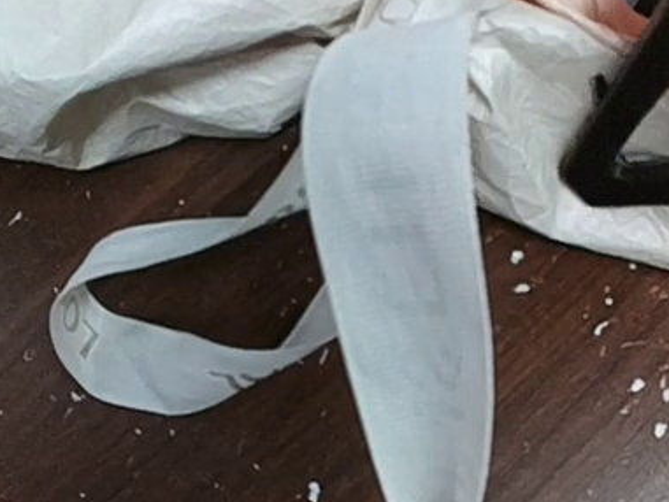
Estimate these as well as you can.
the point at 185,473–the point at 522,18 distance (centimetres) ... 14
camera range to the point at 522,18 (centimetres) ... 14
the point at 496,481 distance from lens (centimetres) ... 13
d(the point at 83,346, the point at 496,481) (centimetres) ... 11
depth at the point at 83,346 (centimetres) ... 15
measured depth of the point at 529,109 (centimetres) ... 14
